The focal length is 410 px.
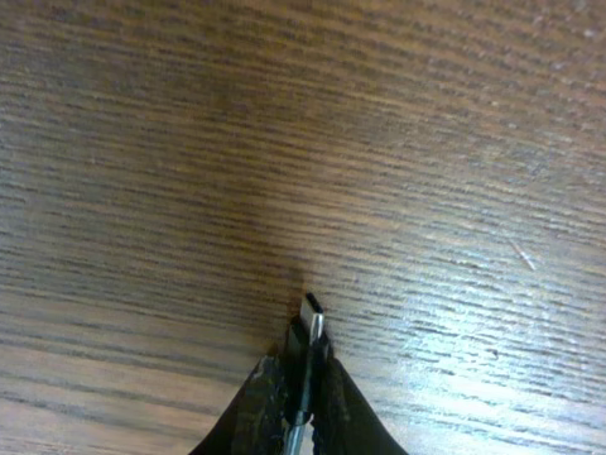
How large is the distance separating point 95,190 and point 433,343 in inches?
3.16

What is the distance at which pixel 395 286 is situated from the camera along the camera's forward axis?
3.51 inches

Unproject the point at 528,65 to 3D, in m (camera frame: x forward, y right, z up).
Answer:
(0.072, 0.040, 0.029)

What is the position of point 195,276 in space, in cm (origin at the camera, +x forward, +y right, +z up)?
(8.8, -2.3, -1.0)

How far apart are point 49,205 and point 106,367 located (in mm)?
41

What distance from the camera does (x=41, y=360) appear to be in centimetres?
9.6

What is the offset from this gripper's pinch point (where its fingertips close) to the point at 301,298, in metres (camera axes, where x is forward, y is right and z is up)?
(-0.005, 0.000, 0.019)

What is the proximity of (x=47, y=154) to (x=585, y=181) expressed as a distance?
4.14 inches

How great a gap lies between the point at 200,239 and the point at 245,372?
35 mm

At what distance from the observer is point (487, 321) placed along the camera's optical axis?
93 millimetres

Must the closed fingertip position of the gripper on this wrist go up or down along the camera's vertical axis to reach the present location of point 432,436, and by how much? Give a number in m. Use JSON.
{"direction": "down", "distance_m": 0.020}

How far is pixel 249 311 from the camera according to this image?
0.091 meters

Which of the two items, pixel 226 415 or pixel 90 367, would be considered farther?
pixel 90 367

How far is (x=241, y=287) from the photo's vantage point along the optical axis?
0.089m

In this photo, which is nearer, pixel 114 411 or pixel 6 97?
pixel 6 97

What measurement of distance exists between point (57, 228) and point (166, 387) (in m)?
0.045

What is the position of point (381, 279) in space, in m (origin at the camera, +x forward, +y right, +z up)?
(0.089, 0.017, -0.011)

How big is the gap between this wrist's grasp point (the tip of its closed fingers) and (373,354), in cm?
1.7

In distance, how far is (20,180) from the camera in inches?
3.12

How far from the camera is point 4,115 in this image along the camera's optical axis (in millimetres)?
74

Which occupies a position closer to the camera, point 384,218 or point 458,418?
point 384,218

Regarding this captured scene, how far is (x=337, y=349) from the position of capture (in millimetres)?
95

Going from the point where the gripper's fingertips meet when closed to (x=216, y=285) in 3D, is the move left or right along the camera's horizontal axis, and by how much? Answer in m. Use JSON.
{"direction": "left", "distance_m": 0.018}

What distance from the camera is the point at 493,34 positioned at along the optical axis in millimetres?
71
